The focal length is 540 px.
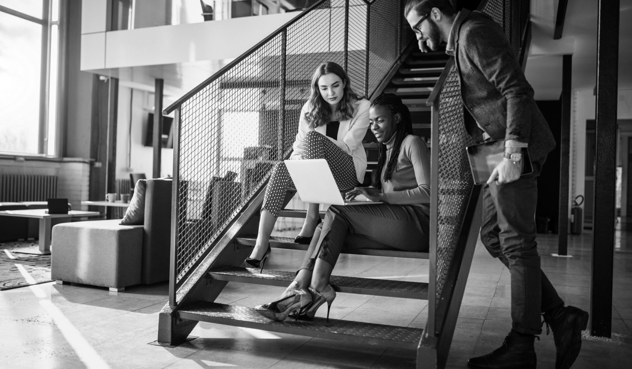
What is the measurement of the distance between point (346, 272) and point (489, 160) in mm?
3042

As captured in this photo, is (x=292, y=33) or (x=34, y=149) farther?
(x=34, y=149)

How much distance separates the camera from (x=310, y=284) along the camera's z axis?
2.39 meters

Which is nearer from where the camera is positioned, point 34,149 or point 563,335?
point 563,335

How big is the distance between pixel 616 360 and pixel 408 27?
4.77 metres

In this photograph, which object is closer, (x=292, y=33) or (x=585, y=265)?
(x=292, y=33)

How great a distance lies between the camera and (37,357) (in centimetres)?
240

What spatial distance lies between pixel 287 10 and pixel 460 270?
233 inches

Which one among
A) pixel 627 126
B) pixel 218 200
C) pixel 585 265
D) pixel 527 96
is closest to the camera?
pixel 527 96

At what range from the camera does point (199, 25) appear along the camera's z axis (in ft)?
26.0

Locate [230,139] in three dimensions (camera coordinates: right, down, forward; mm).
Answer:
(-507, -267, 3197)

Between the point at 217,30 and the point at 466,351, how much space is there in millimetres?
6407

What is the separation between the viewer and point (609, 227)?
2943 mm

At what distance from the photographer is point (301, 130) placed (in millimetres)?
3145

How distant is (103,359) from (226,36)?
6.15m

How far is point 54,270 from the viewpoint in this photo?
4281 millimetres

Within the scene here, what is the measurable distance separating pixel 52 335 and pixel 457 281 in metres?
2.05

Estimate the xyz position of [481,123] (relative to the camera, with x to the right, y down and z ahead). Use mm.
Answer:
(690, -252, 2250)

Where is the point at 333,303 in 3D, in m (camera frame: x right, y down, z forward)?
(0.12, 0.81, 3.69)

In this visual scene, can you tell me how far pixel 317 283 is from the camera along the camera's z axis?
235 centimetres

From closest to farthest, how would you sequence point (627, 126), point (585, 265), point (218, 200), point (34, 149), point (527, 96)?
point (527, 96), point (218, 200), point (585, 265), point (34, 149), point (627, 126)

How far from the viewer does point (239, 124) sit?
3287 mm

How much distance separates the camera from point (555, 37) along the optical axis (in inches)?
260
